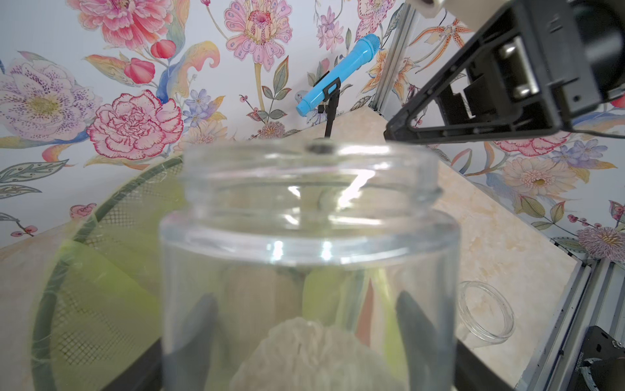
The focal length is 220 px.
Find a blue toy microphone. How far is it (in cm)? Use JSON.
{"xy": [365, 49], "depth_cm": 48.0}
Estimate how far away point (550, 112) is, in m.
0.105
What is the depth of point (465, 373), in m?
0.061
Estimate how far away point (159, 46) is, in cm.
36.9
